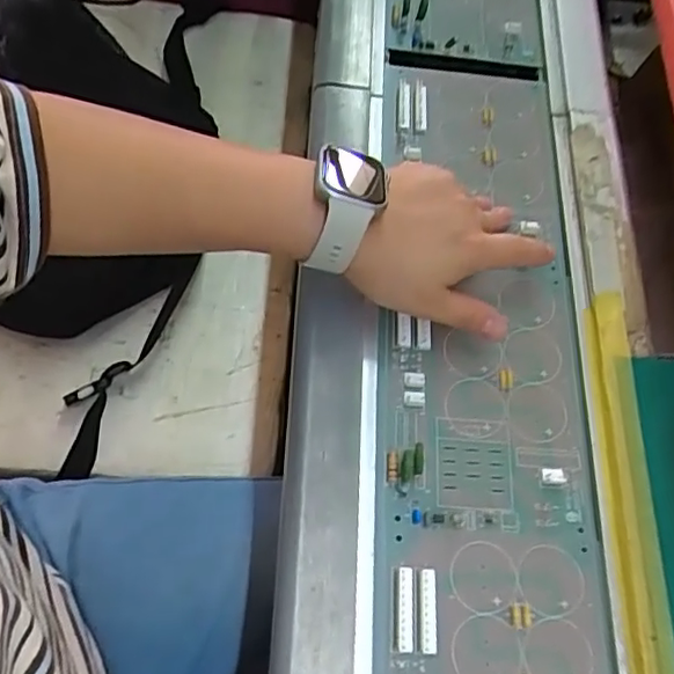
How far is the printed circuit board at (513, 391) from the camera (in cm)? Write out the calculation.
Edge pixels: (490, 74), (490, 537)
True span: about 29.7 cm
Span in pixels = 537 - 74 = 463 px
Focal length: about 670 px
Depth = focal length * true span / span in pixels = 670 * 29.7 / 463 = 43.0 cm
